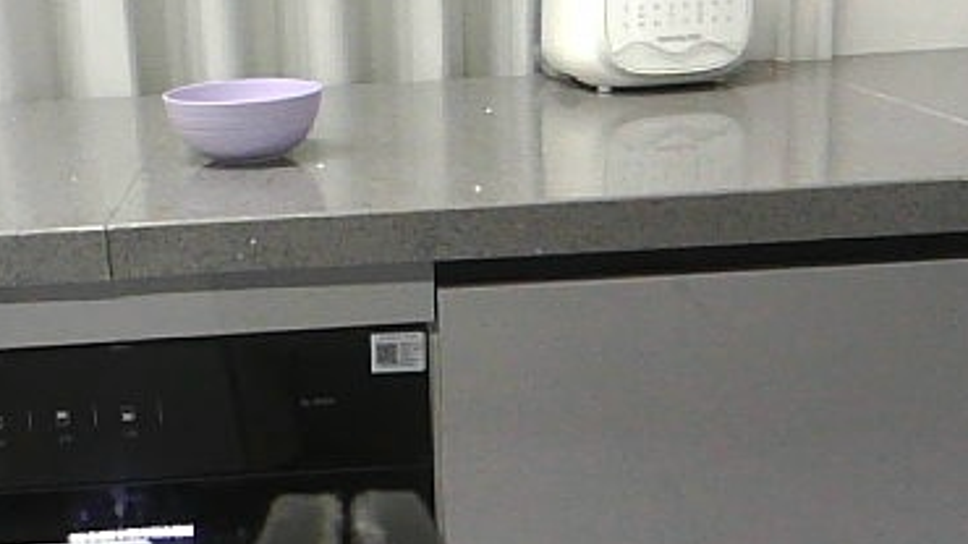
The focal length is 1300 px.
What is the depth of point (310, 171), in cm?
101.6
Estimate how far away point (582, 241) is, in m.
0.89
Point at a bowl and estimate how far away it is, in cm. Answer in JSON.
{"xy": [236, 121], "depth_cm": 101.8}
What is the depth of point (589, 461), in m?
0.95
